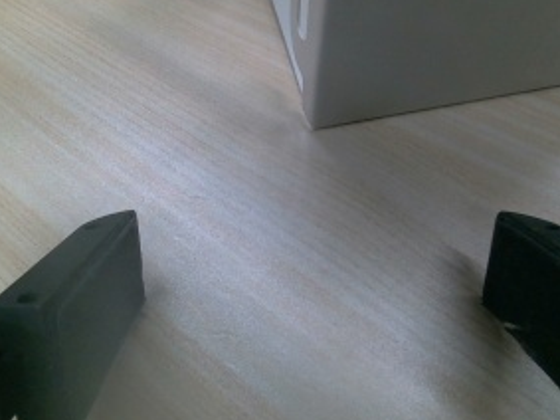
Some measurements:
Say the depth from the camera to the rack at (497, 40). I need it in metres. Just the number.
0.115
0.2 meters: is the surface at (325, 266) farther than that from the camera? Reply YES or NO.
NO.
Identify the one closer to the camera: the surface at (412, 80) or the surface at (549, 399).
surface at (549, 399)
